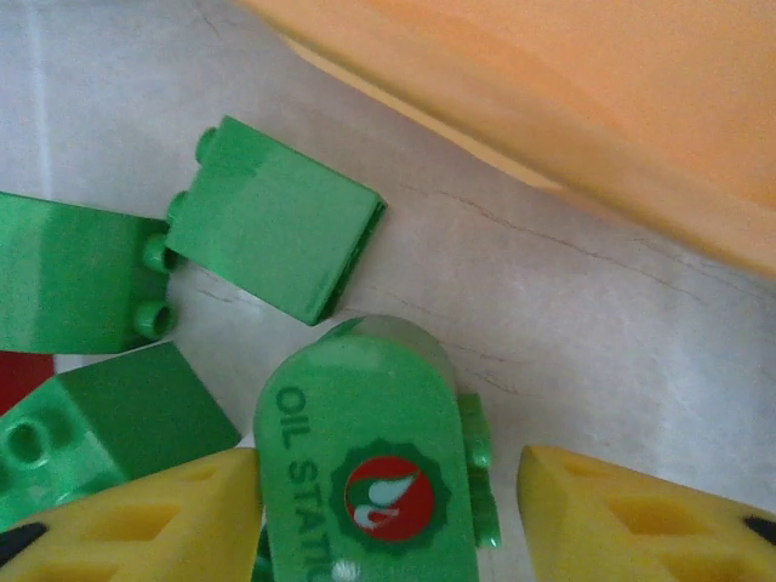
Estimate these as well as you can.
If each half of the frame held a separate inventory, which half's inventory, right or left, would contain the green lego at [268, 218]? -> left
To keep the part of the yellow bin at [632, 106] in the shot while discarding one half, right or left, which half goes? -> left
